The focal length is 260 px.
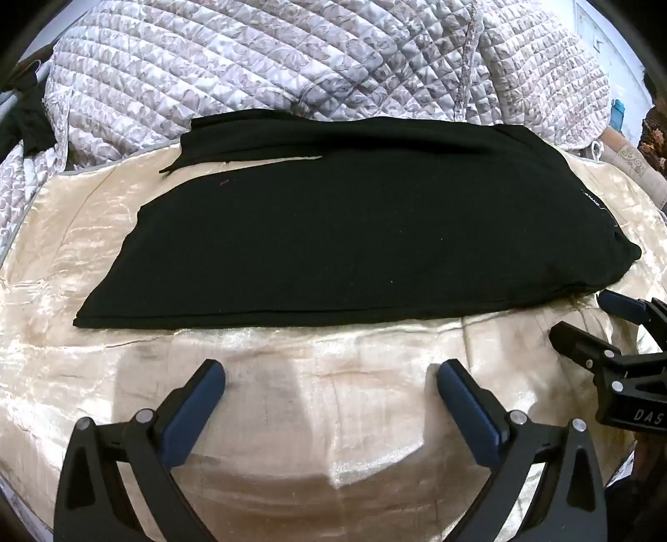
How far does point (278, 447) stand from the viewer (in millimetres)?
88

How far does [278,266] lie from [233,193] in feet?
0.306

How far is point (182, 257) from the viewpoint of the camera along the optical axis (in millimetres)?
144

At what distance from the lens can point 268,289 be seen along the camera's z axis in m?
0.128

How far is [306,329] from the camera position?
0.123m

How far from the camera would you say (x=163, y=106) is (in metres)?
0.265

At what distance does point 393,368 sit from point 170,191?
0.241 meters

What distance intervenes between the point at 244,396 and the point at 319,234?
0.099 m

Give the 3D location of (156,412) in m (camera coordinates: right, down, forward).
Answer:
(-0.058, 0.042, 0.063)

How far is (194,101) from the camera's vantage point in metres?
0.277

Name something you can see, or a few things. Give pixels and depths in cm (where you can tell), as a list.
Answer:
- cream satin cover [292,396]: 10.2 cm
- dark garment [25,121]
- grey-white quilted blanket [292,63]

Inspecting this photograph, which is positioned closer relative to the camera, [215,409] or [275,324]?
[215,409]

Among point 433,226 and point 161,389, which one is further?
point 433,226

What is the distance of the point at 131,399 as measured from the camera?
0.095 m

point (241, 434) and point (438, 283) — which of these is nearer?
point (241, 434)

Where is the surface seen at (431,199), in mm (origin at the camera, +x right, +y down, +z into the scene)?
(77, -65, 174)

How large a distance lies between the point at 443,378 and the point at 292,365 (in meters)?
0.067

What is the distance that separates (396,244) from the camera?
0.477 feet
